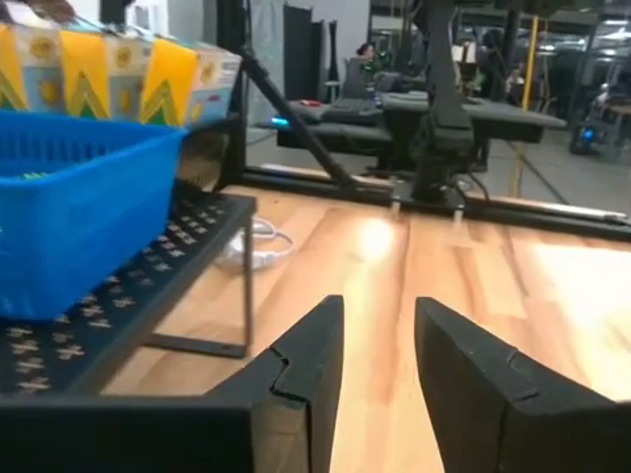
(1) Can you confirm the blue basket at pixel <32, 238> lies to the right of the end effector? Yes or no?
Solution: No.
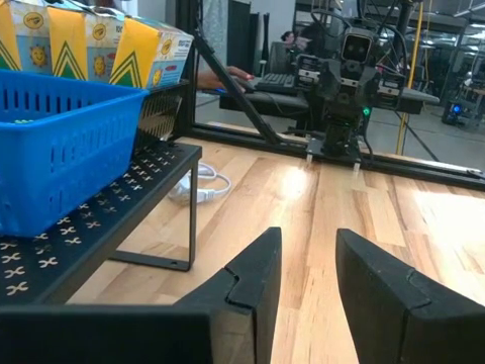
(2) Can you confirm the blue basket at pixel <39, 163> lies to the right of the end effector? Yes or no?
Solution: No.
